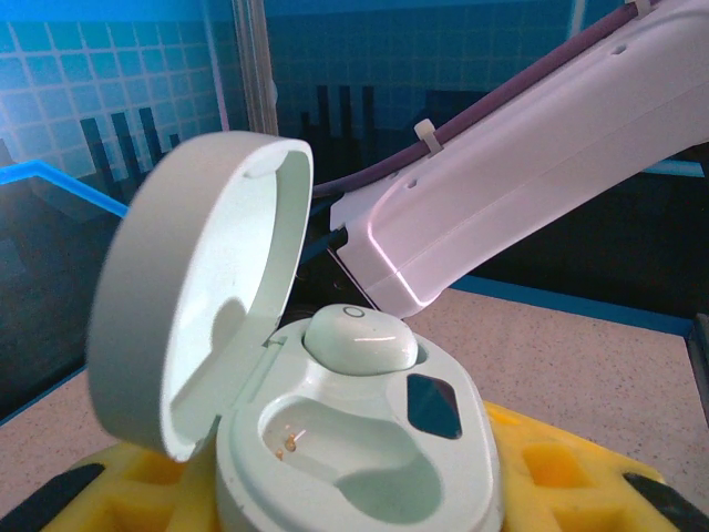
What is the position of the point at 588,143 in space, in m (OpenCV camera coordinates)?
(0.094, -0.049, 0.171)

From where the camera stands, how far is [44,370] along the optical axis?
21.50 inches

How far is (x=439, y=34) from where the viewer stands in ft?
2.00

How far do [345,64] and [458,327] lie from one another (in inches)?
17.63

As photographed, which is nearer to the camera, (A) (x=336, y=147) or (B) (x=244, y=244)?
(B) (x=244, y=244)

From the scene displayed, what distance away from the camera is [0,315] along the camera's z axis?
0.49 m

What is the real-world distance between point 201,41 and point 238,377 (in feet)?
2.39

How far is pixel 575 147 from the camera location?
172 millimetres

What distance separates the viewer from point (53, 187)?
517mm

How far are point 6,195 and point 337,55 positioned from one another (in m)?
0.49

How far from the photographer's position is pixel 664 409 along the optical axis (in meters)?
0.46

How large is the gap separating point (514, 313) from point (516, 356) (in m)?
0.10

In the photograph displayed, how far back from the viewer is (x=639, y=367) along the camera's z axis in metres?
0.52

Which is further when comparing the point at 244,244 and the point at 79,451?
the point at 79,451

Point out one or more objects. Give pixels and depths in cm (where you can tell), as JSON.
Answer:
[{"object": "pale green charging case", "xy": [443, 466], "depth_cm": 5.5}, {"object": "purple cable", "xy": [382, 167]}, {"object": "lid", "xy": [187, 309]}, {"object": "seated earbud", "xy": [361, 337], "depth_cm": 7.2}]

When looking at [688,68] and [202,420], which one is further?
[688,68]

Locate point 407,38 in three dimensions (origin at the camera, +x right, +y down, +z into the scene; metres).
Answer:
(0.077, -0.333, 0.630)

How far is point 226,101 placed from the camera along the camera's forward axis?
0.73 meters
